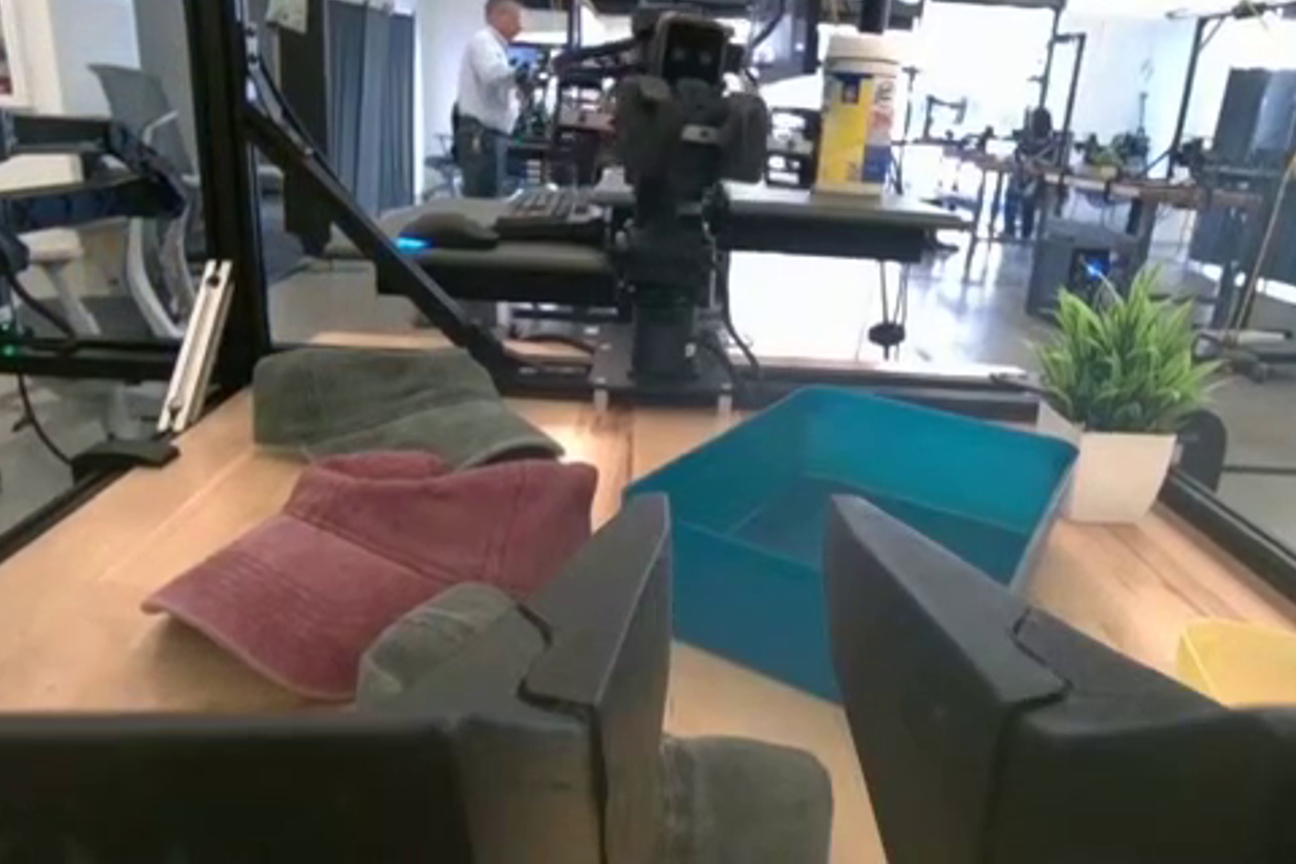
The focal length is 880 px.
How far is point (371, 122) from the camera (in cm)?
446.5
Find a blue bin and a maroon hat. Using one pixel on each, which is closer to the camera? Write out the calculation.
Blue bin: pixel (959, 473), depth ≈ 58.8 cm
Maroon hat: pixel (395, 527), depth ≈ 42.4 cm
Compare the depths: 42.4 < 58.8
Closer to the camera: maroon hat
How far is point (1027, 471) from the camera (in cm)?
56.5
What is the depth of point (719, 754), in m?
0.29
